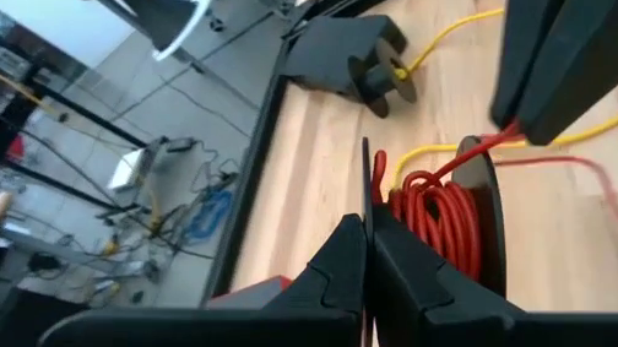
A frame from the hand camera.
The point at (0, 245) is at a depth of 208.5 cm.
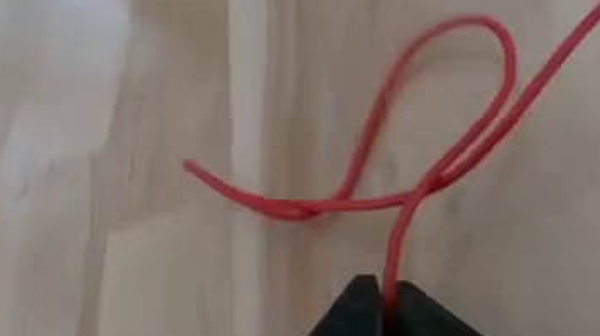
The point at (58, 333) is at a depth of 15.2 cm.
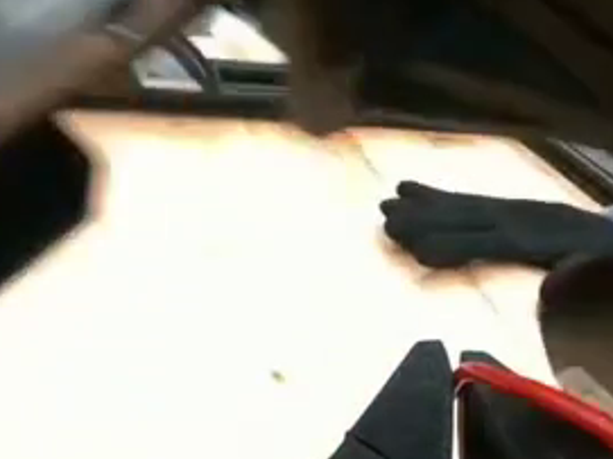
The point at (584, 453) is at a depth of 6.9 cm.
